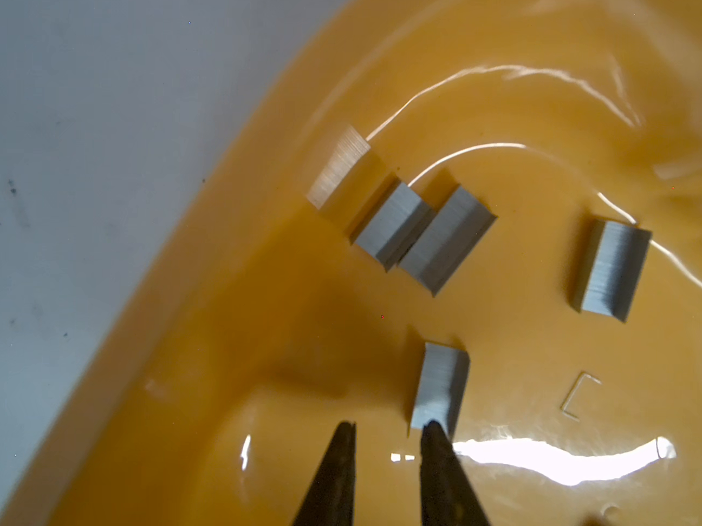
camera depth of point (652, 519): 10.7 centimeters
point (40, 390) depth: 13.0 centimeters
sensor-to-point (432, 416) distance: 10.7 centimeters
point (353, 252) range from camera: 10.2 centimeters
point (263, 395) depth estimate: 11.6 centimeters
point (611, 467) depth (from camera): 10.5 centimeters
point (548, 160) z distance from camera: 8.8 centimeters
